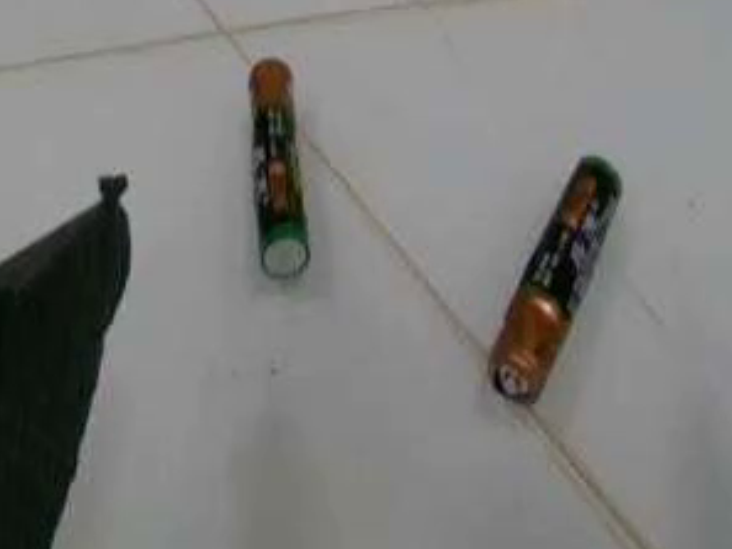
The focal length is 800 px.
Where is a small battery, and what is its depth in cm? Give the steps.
Location: (555, 279)
Opposite edges: (526, 266), (585, 291)
Size in pixels = √((585 − 526)² + (291 − 266)²) = 64 px
True size ≈ 1.1 cm
Distance = focal length × true size ÷ size in pixels = 800 × 1.1 ÷ 64 = 13.8 cm
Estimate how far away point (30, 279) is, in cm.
9.0
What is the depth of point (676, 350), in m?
0.149
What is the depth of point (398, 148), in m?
0.181
